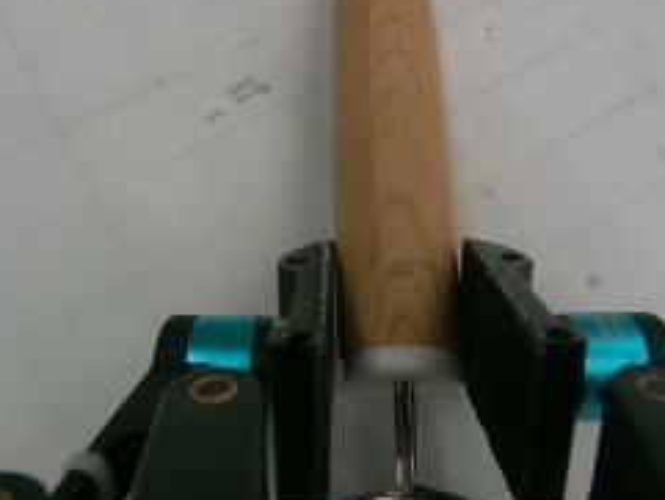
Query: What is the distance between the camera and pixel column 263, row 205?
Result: 12.3cm
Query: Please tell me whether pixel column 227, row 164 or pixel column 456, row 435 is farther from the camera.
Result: pixel column 227, row 164
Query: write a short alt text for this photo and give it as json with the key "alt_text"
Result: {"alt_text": "a wood-look utensil handle between the black jaws of a gripper, over a pale surface with faint lines"}
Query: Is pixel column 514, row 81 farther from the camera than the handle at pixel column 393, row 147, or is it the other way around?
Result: pixel column 514, row 81
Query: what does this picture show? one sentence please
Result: a black gripper with shiny teal parts has its jaws on either side of a wood-grain handle with a white end and a metal rod coming out of it.
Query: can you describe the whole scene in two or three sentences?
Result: a kitchen-style utensil with a wood-grain handle lies between the two black jaws of a gripper, with its metal shaft pointing toward the bottom of the view. the gripper has shiny teal bands on both sides. behind it all is a pale grey surface with faint lines and a few dark scuff marks.
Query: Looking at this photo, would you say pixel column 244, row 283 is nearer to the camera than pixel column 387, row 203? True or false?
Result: false
